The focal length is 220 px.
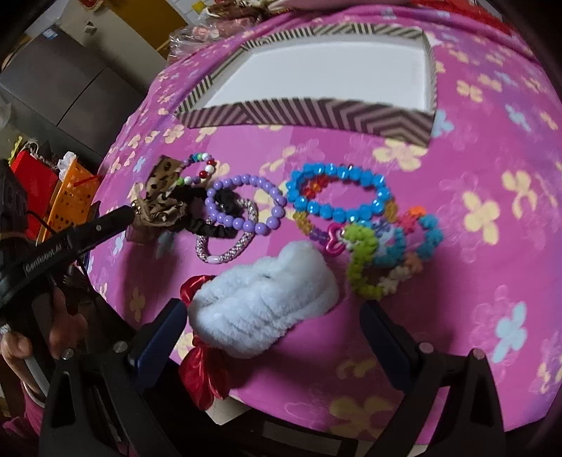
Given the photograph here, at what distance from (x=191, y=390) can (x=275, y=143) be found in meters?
0.22

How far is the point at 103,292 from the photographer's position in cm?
27.1

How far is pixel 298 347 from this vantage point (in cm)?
12.8

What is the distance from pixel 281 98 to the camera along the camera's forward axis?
0.518 ft

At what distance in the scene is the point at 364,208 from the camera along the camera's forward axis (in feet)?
0.42

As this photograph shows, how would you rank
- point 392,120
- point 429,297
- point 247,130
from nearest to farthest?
point 429,297 → point 392,120 → point 247,130

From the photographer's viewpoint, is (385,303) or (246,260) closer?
(385,303)

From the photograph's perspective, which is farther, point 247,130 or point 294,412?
point 247,130

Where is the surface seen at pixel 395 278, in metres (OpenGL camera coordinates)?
(0.073, -0.022, -0.109)

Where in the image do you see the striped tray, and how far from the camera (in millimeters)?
(316, 114), 161 millimeters

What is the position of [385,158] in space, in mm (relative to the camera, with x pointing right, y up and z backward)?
(89, 64, -142)

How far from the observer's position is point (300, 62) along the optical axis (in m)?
0.23

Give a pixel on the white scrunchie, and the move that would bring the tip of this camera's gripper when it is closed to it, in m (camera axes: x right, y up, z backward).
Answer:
(267, 302), offset (-0.003, 0.007, 0.030)

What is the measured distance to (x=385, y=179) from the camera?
0.14 m

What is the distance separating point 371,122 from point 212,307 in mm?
170

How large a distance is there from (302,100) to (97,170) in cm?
150.5

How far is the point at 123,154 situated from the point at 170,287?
1.350 ft

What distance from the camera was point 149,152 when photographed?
342 millimetres

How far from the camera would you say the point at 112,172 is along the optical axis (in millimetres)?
403
